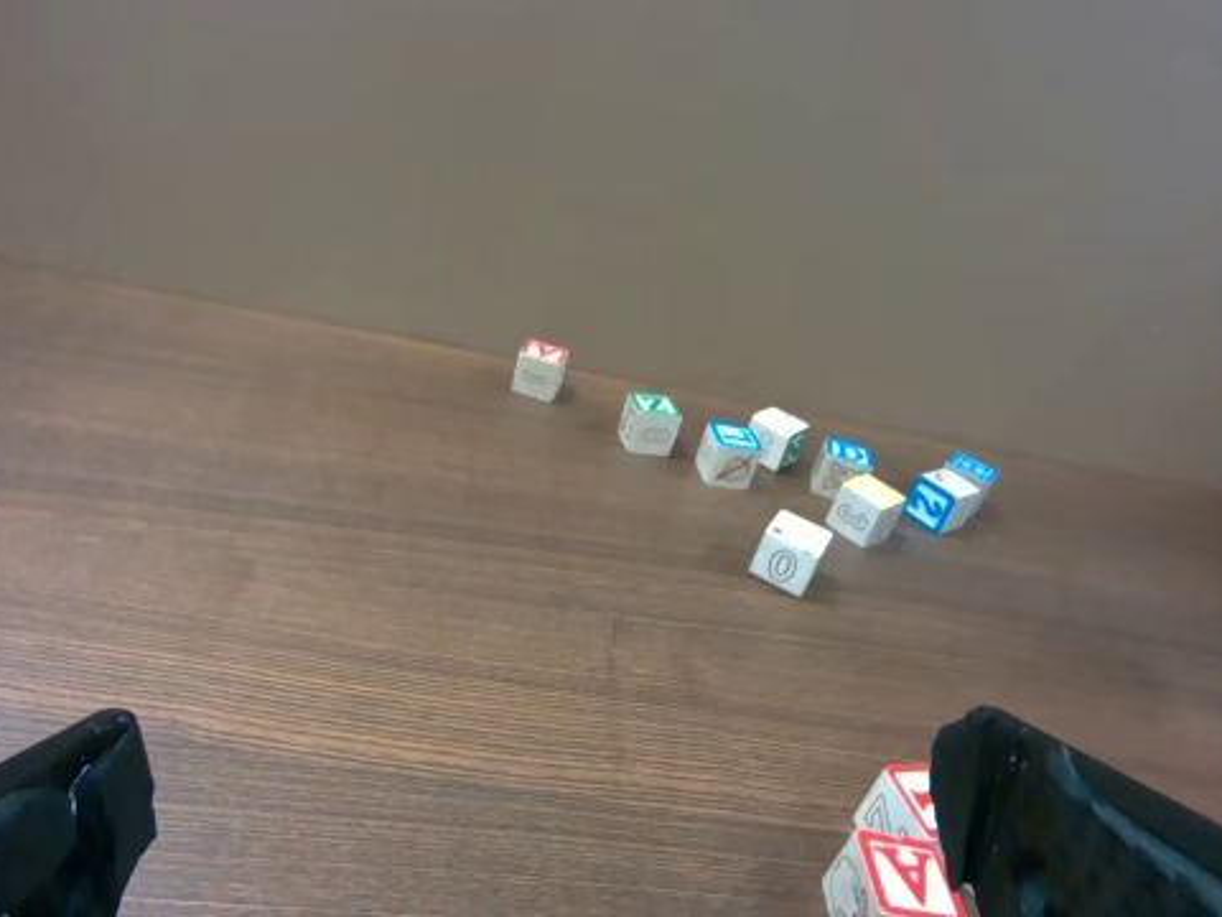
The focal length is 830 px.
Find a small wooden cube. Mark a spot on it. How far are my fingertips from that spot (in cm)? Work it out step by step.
Where the fingertips would meet: pixel (548, 753), depth ≈ 9.5 cm
Small wooden cube: pixel (726, 454), depth ≈ 51.3 cm
Forward = object depth - fingertip depth = 51.3 - 9.5 = 41.8 cm
Right of the fingertips ≈ 10.6 cm
Down from the fingertips ≈ -3.7 cm
Total distance = sqrt(forward^2 + right^2 + down^2) = sqrt(41.8^2 + 10.6^2 + (-3.7)^2) = 43.3 cm
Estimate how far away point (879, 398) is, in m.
0.653
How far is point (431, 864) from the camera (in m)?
0.264
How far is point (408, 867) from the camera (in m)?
0.262
